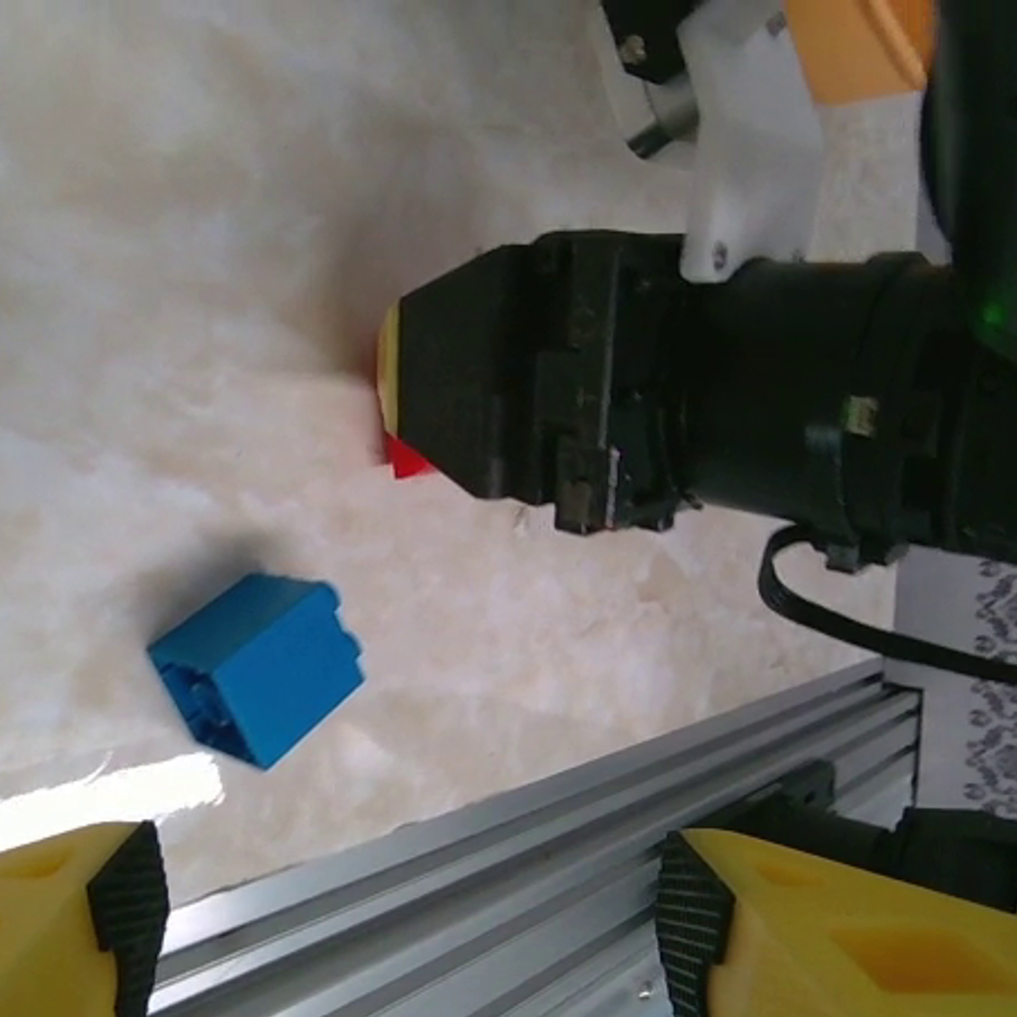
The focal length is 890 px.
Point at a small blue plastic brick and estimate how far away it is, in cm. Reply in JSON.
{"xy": [263, 663], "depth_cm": 21.3}
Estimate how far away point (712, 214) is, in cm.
18.1
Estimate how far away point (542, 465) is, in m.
0.210
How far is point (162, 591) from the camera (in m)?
0.228
